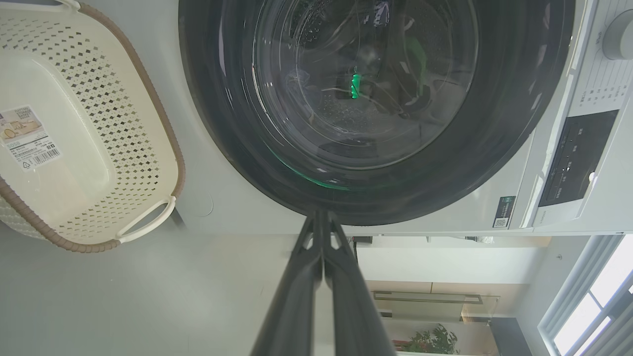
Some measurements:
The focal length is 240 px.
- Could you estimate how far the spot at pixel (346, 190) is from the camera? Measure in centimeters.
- Roughly 41.7 cm.
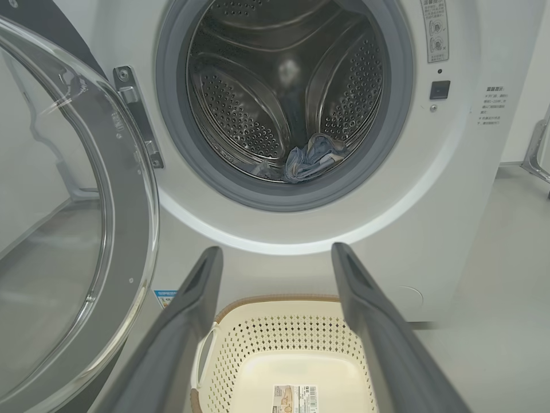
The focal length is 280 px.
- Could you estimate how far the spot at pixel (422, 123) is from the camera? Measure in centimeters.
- Roughly 39.7 cm.
